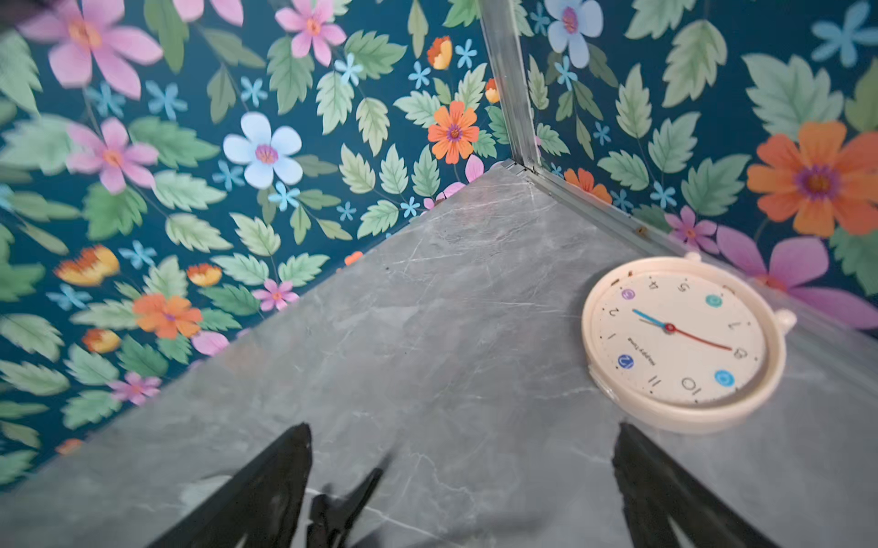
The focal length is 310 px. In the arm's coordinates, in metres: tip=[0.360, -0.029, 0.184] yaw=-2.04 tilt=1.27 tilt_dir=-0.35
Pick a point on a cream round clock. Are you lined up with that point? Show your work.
Cream round clock: pixel (680, 339)
Where the gripper would land if it went straight down: (546, 529)
Error right in the image: about 0.120 m
Error up in the image: about 0.093 m
Image right, in the arm's axes = (cos(yaw), sin(yaw)) = (cos(-2.04), sin(-2.04)) = (-0.452, -0.892)
Image up, in the arm's axes = (-sin(yaw), cos(yaw)) = (0.892, -0.452)
Move = error right * image right + error up * image up = 0.120 * (-0.452, -0.892) + 0.093 * (0.892, -0.452) = (0.029, -0.149) m
New position = tip + move = (0.360, -0.029) + (0.029, -0.149) = (0.389, -0.178) m
Length of the move = sqrt(0.029^2 + (-0.149)^2) = 0.152 m
Lined up (within 0.02 m)? 0.152 >= 0.02, so no
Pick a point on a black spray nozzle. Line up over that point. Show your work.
Black spray nozzle: pixel (341, 508)
Where the gripper would land if it went straight down: (546, 529)
Error right in the image: about -0.161 m
Error up in the image: about 0.016 m
Image right, in the arm's axes = (cos(yaw), sin(yaw)) = (cos(-2.04), sin(-2.04)) = (-0.452, -0.892)
Image up, in the arm's axes = (-sin(yaw), cos(yaw)) = (0.892, -0.452)
Move = error right * image right + error up * image up = -0.161 * (-0.452, -0.892) + 0.016 * (0.892, -0.452) = (0.087, 0.136) m
New position = tip + move = (0.360, -0.029) + (0.087, 0.136) = (0.447, 0.107) m
Length of the move = sqrt(0.087^2 + 0.136^2) = 0.161 m
Lined up before moving (within 0.02 m)? 0.161 >= 0.02, so no
